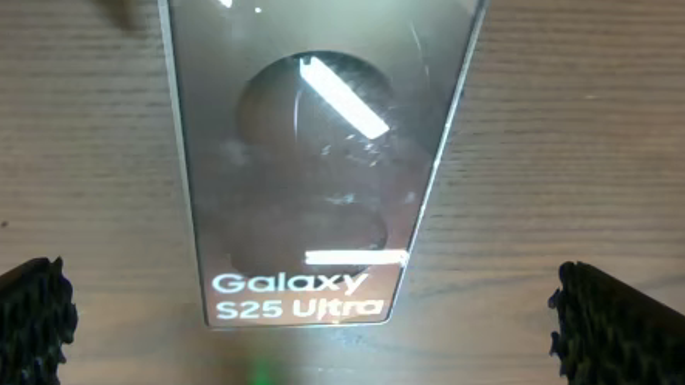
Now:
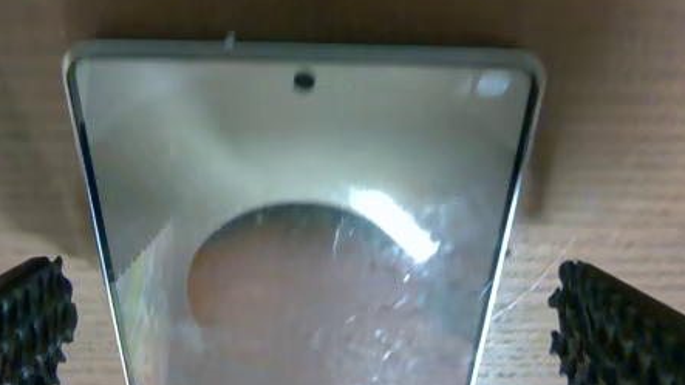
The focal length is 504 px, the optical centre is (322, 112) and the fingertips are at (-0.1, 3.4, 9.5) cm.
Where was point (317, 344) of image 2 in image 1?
[326, 155]
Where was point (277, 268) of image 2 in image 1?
[300, 100]
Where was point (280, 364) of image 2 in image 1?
[297, 171]
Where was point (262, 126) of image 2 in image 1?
out of view
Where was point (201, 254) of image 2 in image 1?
[248, 90]
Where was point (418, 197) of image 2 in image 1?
[404, 48]
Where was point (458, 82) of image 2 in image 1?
out of view
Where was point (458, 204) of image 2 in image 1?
[432, 54]
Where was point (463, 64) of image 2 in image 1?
out of view
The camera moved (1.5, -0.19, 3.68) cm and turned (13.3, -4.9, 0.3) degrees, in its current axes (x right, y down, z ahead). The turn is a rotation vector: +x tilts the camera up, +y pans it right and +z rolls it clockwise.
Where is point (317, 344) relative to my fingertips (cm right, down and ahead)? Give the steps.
In image 1: (326, 155)
Lens distortion: small
With the camera's turn undone = (326, 155) rotated by (-13.3, 4.9, -0.3) degrees = (371, 278)
Shift in y = 278 − 344 = -66 px
Pixels from centre = 278 − 112 = 166 px
Depth = (focal length × move down − pixels from centre × move ahead) ÷ shift = (504 × (-0.19) − 166 × 3.68) ÷ (-66) = (-95.76 − 610.88) ÷ (-66) = -706.64 ÷ (-66) = 10.7 cm
Right of the camera = (x − centre x) × depth ÷ focal length = (317 − 322) × 10.7 ÷ 504 = -0.1 cm
Down from the camera = (y − centre y) × depth ÷ focal length = (344 − 112) × 10.7 ÷ 504 = 4.9 cm
From the fingertips = (right, down, depth) − fingertips = (-0.1, 4.9, 10.7) − (-0.1, 3.4, 9.5) = (0.0, 1.5, 1.2) cm
Between the fingers? no
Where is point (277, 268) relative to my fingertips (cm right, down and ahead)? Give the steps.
In image 1: (300, 100)
Lens distortion: small
With the camera's turn undone = (300, 100) rotated by (-13.3, 4.9, -0.3) degrees = (344, 219)
Shift in x = 344 − 277 = 67 px
Pixels from centre = 344 − 322 = 22 px
Depth = (focal length × move right − pixels from centre × move ahead) ÷ shift = (504 × 1.5 − 22 × 3.68) ÷ 67 = (756 − 80.96) ÷ 67 = 675.04 ÷ 67 = 10.1 cm
Right of the camera = (x − centre x) × depth ÷ focal length = (277 − 322) × 10.1 ÷ 504 = -0.9 cm
Down from the camera = (y − centre y) × depth ÷ focal length = (268 − 112) × 10.1 ÷ 504 = 3.1 cm
From the fingertips = (right, down, depth) − fingertips = (-0.9, 3.1, 10.1) − (-0.1, 3.4, 9.5) = (-0.8, -0.3, 0.6) cm
Between the fingers? maybe
